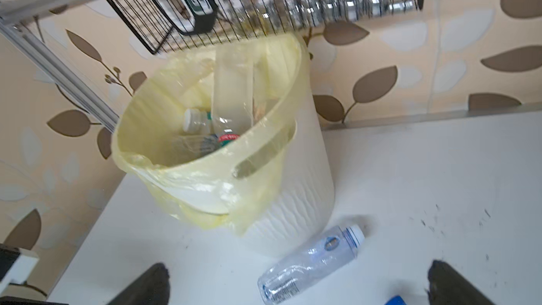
**Question:** If the white cap at (353, 228) slid straight away from the gripper, which way would it move across this image, right or left?
A) left B) right
**Answer:** B) right

**Question:** Suppose the white cap at (353, 228) gets flicked horizontally so it crosses the whole picture before leaving. Does it go left or right?
A) right B) left
**Answer:** B) left

